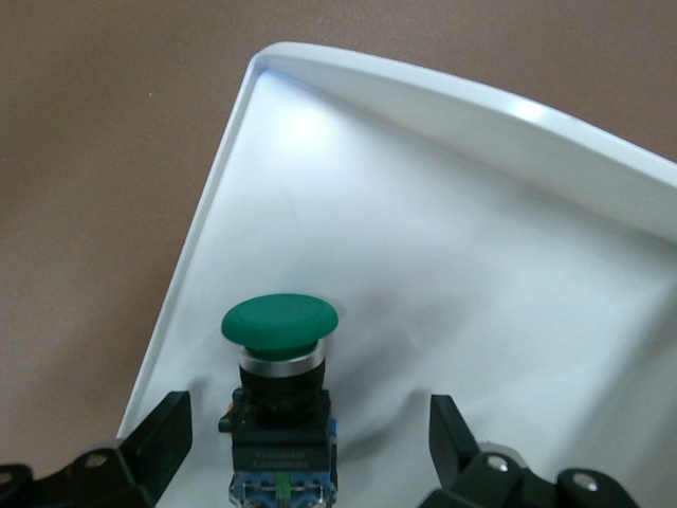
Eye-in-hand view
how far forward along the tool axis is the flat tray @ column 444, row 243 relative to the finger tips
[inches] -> ~0.9 inches
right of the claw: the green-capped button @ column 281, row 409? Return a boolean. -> false
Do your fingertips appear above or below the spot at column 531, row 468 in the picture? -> above
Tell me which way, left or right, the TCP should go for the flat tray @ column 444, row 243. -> right
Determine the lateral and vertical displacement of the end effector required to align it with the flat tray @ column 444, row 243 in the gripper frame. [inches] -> right: 2.2 inches / up: 2.5 inches
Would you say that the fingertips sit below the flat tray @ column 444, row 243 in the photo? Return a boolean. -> true
